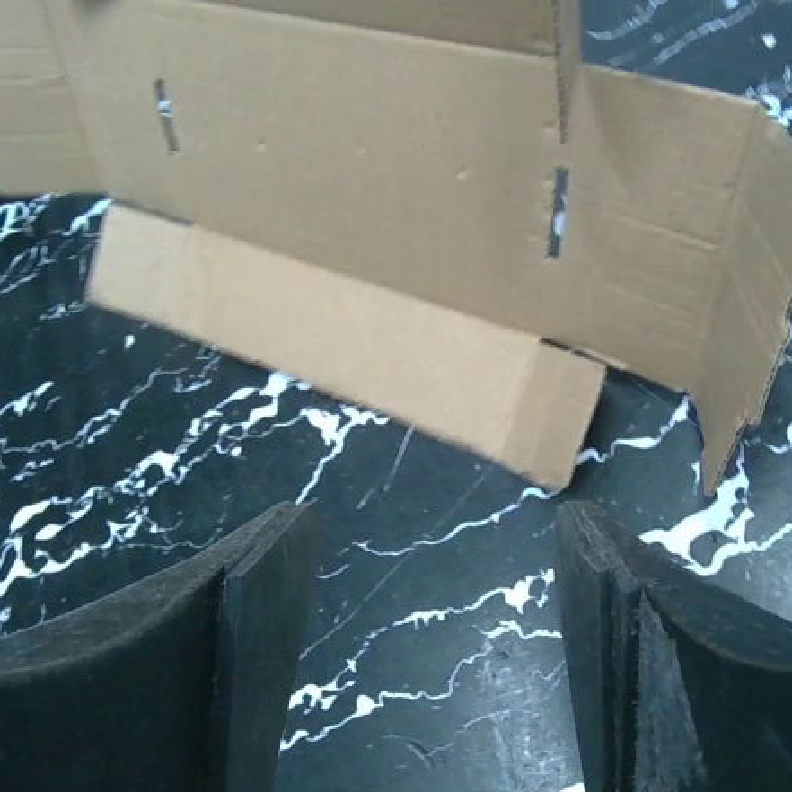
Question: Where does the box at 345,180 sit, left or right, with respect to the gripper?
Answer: Left.

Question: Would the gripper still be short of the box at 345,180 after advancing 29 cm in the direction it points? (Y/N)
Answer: N.

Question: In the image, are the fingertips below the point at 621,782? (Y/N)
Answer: N.

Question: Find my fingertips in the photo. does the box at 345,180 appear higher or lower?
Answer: Higher.

